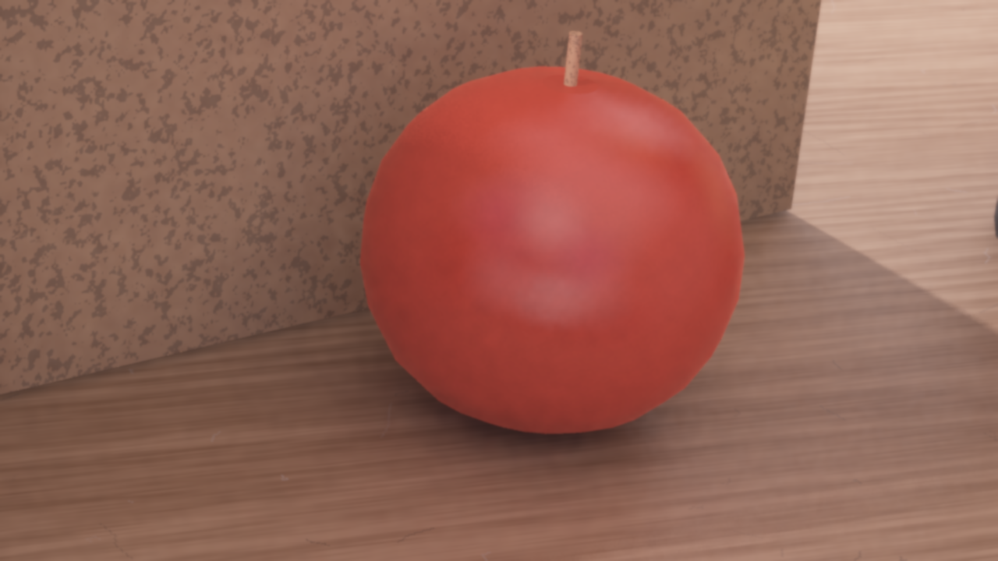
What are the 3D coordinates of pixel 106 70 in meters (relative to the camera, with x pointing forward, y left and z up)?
(0.564, 0.073, 0.039)

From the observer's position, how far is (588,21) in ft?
2.099

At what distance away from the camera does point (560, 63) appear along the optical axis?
639mm

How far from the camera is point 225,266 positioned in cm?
60.0

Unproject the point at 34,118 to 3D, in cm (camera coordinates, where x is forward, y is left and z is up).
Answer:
(55.7, 8.6, 3.0)

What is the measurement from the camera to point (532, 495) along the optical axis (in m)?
0.561

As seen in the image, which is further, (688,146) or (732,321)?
(732,321)

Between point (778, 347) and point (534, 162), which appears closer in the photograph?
point (534, 162)

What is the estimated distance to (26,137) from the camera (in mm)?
558

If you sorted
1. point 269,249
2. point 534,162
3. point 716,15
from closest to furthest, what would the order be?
point 534,162
point 269,249
point 716,15

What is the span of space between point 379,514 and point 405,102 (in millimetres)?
104

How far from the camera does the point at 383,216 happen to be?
56.4 centimetres

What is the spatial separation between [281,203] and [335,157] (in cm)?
1.5

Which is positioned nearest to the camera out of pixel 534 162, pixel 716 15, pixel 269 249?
pixel 534 162

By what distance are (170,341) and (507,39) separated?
0.314ft

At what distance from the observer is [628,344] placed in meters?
0.552

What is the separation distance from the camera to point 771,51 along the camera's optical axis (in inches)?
26.77

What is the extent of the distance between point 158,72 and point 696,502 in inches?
5.13

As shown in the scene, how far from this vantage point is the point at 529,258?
54.5cm

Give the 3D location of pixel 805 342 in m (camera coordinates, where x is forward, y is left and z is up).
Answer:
(0.637, -0.065, -0.013)

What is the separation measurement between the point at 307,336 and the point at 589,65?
0.285 feet

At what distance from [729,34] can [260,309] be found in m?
0.130
